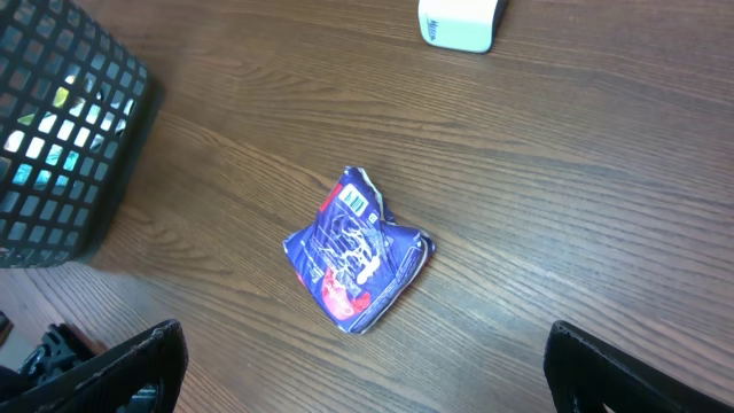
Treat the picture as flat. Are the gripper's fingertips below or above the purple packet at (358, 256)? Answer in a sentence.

In the picture, the gripper's fingertips are below the purple packet at (358, 256).

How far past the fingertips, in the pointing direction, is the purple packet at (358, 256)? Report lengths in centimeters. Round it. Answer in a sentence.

Moving straight along its axis, the tool tip reaches the level of the purple packet at (358, 256) after 24 cm.

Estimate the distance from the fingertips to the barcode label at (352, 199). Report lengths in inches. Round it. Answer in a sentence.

Right now, the barcode label at (352, 199) is 12 in from the gripper tips.

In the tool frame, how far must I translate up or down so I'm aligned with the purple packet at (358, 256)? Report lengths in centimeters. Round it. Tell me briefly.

Go 13 cm down.

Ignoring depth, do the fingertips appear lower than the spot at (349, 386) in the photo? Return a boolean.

False.

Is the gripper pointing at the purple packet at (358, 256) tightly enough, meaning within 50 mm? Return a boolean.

False

